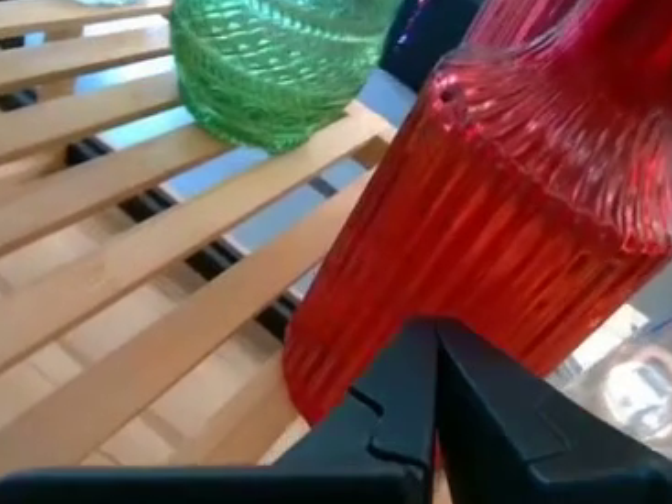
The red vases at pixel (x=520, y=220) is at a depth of 10 centimeters.
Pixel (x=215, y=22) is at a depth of 18 centimeters.
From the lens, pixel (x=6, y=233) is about 15 centimeters away.
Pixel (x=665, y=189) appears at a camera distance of 10 centimeters.
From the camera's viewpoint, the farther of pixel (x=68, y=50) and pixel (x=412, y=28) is pixel (x=412, y=28).
